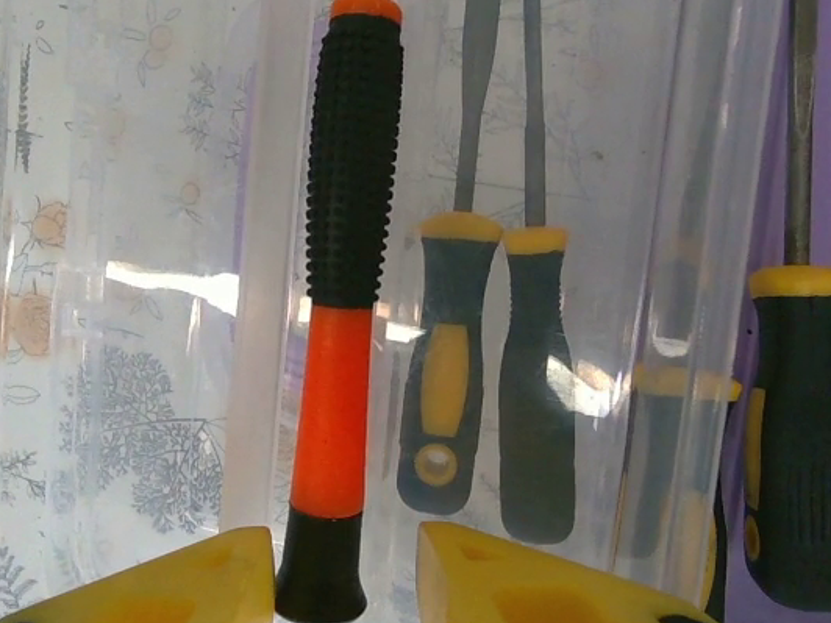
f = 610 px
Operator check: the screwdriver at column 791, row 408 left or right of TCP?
Right
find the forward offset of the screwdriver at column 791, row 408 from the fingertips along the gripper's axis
2.0 centimeters
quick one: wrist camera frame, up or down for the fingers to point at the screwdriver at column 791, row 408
Up
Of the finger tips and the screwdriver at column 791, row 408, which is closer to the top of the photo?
The screwdriver at column 791, row 408
